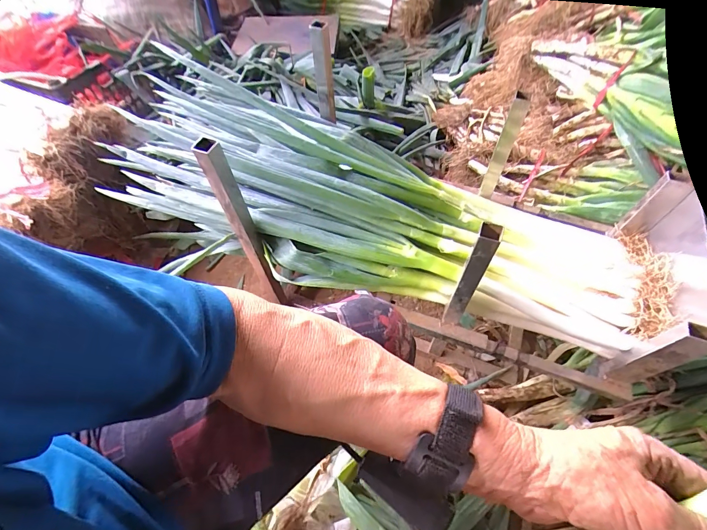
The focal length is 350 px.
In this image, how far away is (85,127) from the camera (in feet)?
2.49

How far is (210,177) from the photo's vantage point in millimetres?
449

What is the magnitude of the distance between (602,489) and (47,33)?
158.5cm

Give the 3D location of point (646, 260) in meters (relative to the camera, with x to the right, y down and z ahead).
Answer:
(0.476, -0.007, 0.565)

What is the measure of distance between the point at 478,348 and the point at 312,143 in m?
0.43

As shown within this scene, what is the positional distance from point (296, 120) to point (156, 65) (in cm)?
71.9

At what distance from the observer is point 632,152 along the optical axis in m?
0.76

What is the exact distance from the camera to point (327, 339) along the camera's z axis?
24.1 centimetres

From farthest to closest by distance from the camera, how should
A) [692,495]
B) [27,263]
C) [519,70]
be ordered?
[519,70] → [692,495] → [27,263]

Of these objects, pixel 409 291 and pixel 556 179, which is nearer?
pixel 409 291

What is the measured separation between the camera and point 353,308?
1.004ft

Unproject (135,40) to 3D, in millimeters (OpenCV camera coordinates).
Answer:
(-703, -722, 1119)

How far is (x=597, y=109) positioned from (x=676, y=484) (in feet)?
2.76

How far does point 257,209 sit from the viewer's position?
55.8 cm

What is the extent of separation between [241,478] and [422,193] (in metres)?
0.47

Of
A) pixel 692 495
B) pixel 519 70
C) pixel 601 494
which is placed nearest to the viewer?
pixel 601 494

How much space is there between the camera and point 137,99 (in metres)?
1.01

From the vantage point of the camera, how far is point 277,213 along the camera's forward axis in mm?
555

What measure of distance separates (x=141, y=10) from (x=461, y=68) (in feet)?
3.83

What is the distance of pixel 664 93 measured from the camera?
0.71m

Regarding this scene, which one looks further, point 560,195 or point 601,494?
point 560,195

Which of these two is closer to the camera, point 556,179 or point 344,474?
point 344,474

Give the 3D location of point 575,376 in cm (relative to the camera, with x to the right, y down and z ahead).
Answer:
(35.0, 17.6, 54.7)
